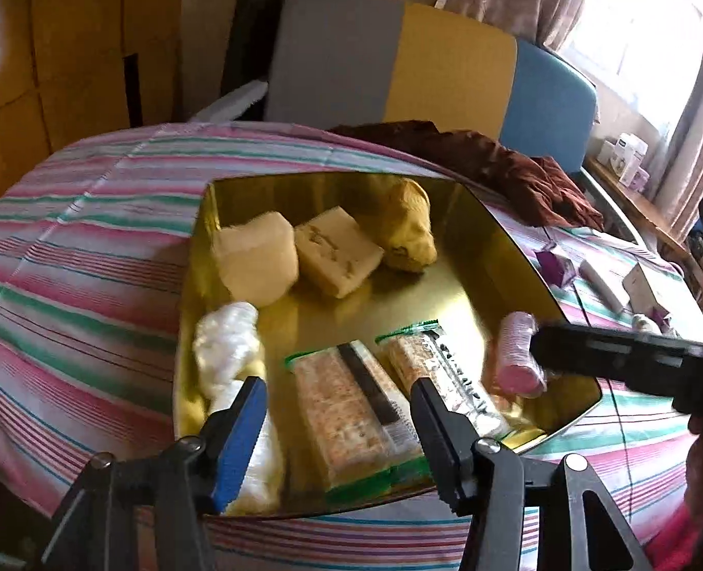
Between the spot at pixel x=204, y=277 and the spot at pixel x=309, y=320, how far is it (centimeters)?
Approximately 9.0 centimeters

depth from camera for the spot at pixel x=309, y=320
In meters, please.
Approximately 0.238 meters

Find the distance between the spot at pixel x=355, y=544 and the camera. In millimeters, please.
Approximately 135 millimeters

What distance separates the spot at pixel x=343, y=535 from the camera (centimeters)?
Approximately 13.7 centimeters

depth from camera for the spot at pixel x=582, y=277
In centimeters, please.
Approximately 36.3 centimeters

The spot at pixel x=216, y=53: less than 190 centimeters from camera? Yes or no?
Yes

